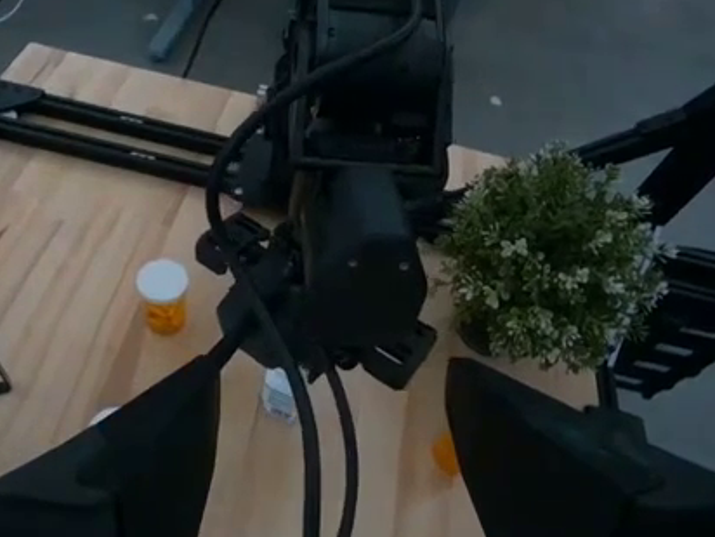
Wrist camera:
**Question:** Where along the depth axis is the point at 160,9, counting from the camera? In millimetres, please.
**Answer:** 2328

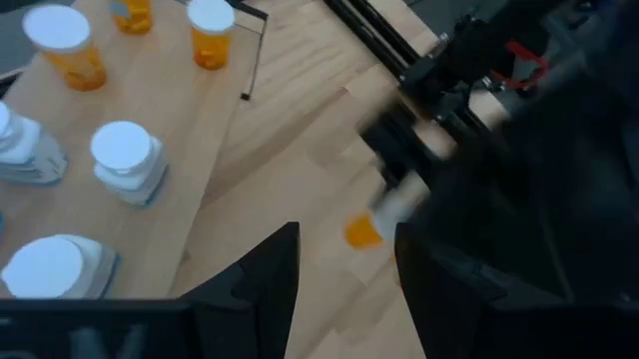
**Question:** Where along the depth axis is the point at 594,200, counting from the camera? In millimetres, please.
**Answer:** 135

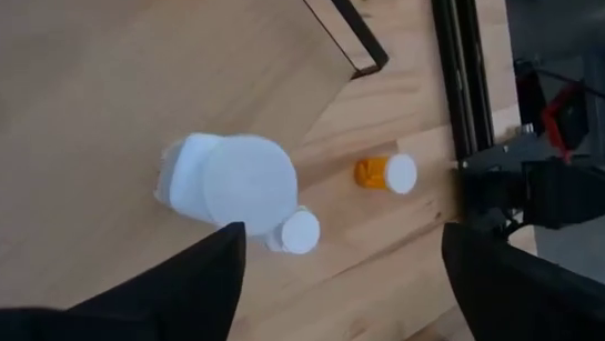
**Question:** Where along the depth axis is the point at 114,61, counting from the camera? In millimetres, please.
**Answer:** 191

